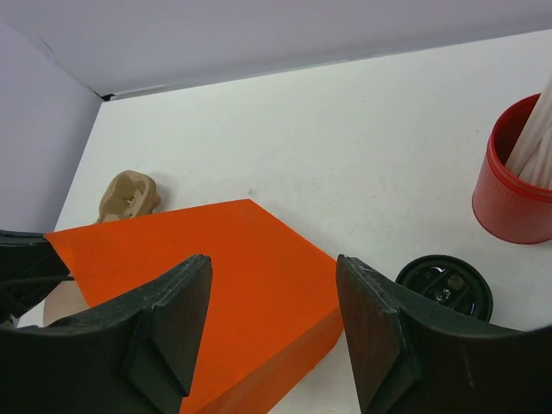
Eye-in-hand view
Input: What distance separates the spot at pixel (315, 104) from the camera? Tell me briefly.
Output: The spot at pixel (315, 104) sits 60.6 cm from the camera.
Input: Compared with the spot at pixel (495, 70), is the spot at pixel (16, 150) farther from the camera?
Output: yep
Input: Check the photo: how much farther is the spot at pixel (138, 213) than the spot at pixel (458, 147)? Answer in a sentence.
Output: Along the optical axis, the spot at pixel (138, 213) is offset behind the spot at pixel (458, 147) by 10.9 cm.
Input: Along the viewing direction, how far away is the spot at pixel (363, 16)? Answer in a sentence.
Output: From the viewpoint of this photo, the spot at pixel (363, 16) is 55.7 cm away.
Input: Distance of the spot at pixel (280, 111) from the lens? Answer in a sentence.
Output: The spot at pixel (280, 111) has a depth from the camera of 63.0 cm.
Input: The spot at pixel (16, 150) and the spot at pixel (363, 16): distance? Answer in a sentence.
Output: The spot at pixel (16, 150) and the spot at pixel (363, 16) sit about 74.2 cm from each other.
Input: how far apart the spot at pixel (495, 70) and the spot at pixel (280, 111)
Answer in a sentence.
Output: The spot at pixel (280, 111) lies at a distance from the spot at pixel (495, 70) of about 34.5 cm.
